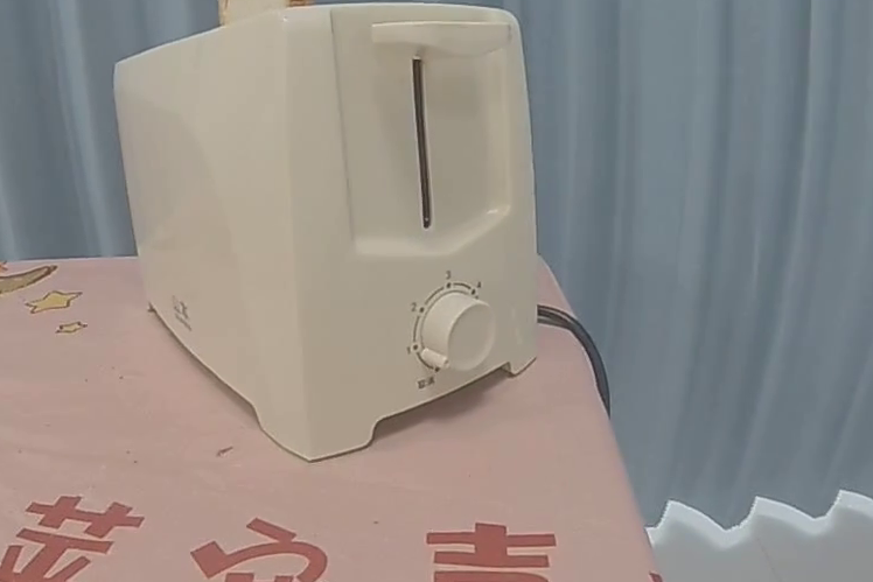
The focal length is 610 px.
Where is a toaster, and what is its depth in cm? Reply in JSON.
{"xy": [337, 226], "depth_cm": 20.0}
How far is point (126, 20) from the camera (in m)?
0.902
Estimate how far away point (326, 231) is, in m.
0.198
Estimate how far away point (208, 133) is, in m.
0.212
